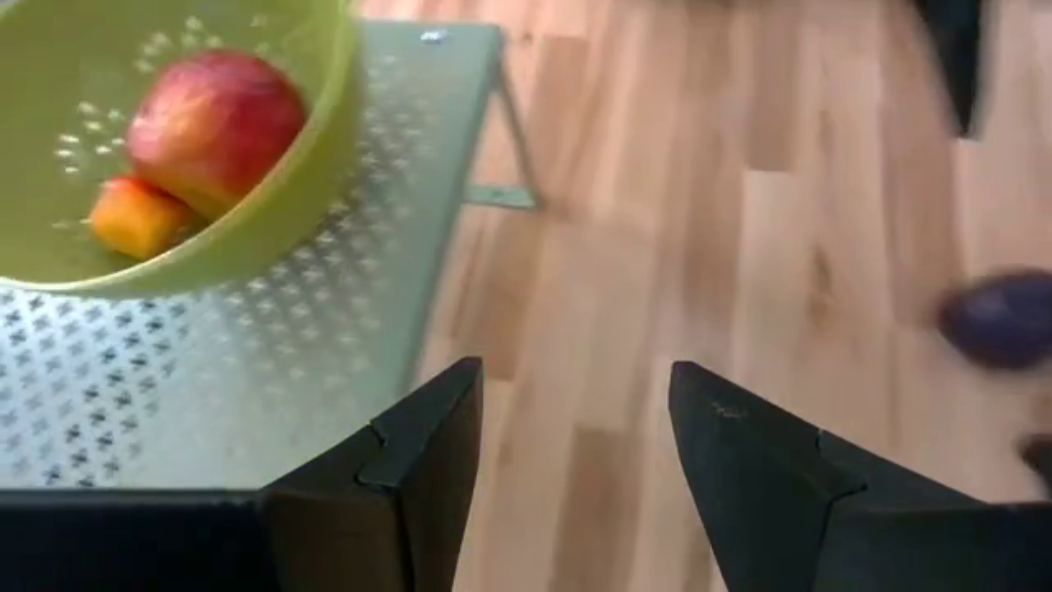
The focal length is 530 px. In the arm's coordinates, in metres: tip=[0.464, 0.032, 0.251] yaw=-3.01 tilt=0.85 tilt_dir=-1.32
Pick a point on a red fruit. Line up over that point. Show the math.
Red fruit: at (221, 117)
Where the gripper would land: (603, 516)
Error right in the image ≈ -0.115 m
Error up in the image ≈ 0.101 m
Image right, in the arm's axes = (cos(yaw), sin(yaw)) = (cos(-3.01), sin(-3.01)) = (-0.991, -0.131)
Image up, in the arm's axes = (-sin(yaw), cos(yaw)) = (0.131, -0.991)
Move = error right × image right + error up × image up = -0.115 × (-0.991, -0.131) + 0.101 × (0.131, -0.991) = (0.127, -0.085) m
Goal = tip + move = (0.464, 0.032) + (0.127, -0.085) = (0.591, -0.053) m
Length of the move = √(0.127² + (-0.085)²) = 0.153 m
Already lined up (within 0.02 m)? 0.153 ≥ 0.02, so no
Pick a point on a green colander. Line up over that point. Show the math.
Green colander: at (86, 48)
Where the gripper would land: (603, 516)
Error right in the image ≈ -0.194 m
Error up in the image ≈ 0.156 m
Image right, in the arm's axes = (cos(yaw), sin(yaw)) = (cos(-3.01), sin(-3.01)) = (-0.991, -0.131)
Image up, in the arm's axes = (-sin(yaw), cos(yaw)) = (0.131, -0.991)
Move = error right × image right + error up × image up = -0.194 × (-0.991, -0.131) + 0.156 × (0.131, -0.991) = (0.213, -0.129) m
Goal = tip + move = (0.464, 0.032) + (0.213, -0.129) = (0.677, -0.097) m
Length of the move = √(0.213² + (-0.129)²) = 0.249 m
Already lined up (within 0.02 m)? 0.249 ≥ 0.02, so no
